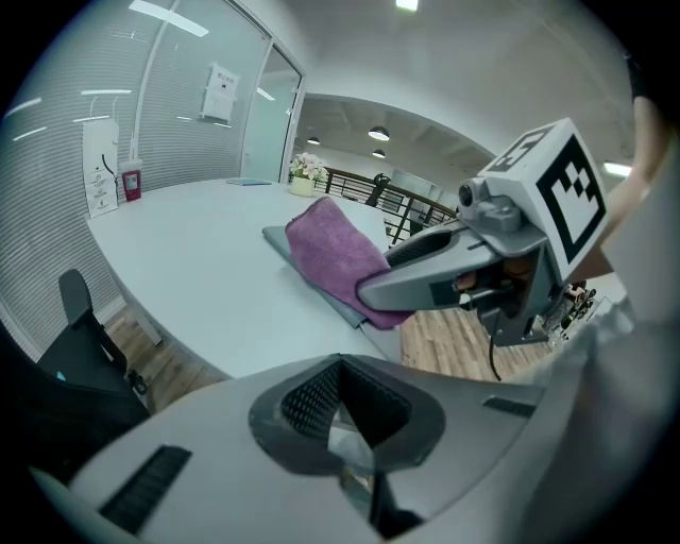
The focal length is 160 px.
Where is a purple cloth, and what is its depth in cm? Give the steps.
Position in the image: (332, 254)
Edge pixels: (326, 291), (374, 245)
Span in the image = √((374 - 326)² + (291 - 245)²) = 66 px
Physical span ≈ 6.0 cm
Distance from the camera = focal length × physical span / span in the image = 160 × 6.0 / 66 = 14.5 cm
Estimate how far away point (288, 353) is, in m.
0.106
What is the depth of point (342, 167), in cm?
469.2
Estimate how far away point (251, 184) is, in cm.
71.9
